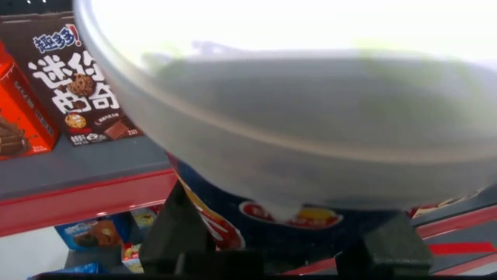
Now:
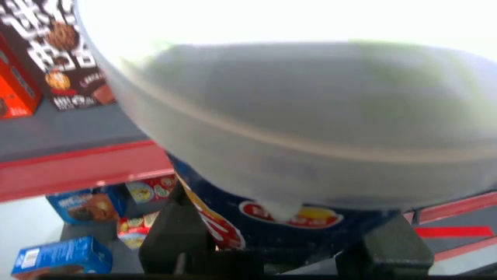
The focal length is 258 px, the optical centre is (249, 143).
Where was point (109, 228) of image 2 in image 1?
[114, 254]
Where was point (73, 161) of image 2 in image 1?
[87, 192]
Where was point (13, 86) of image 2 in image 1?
[37, 127]
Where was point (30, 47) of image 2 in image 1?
[54, 95]
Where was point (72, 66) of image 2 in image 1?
[89, 108]
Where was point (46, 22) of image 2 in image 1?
[70, 74]
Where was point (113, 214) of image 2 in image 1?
[118, 239]
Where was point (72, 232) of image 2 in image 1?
[77, 259]
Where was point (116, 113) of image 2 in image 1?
[125, 147]
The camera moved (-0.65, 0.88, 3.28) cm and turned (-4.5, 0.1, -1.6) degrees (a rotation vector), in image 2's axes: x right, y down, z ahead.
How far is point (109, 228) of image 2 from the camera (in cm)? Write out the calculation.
In image 1: (114, 254)
Lens distortion: small
Without the rotation = (114, 254) rotated by (4.5, -0.1, 1.6) degrees = (115, 227)
Parallax in x = 115 − 109 = 6 px, too small to triangulate
Depth ≈ 59.2 cm
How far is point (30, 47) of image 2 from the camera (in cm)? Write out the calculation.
In image 1: (54, 95)
Lens distortion: small
Without the rotation = (54, 95) rotated by (4.5, -0.1, 1.6) degrees = (51, 68)
Parallax in x = 51 − 30 = 21 px
Pixels from centre = 51 − 249 = -198 px
Depth = (focal length × move right − pixels from centre × move ahead) / parallax = (258 × (-0.65) − (-198) × 3.28) / 21 = (-167.7 − (-649.44)) / 21 = 481.74 / 21 = 22.9 cm
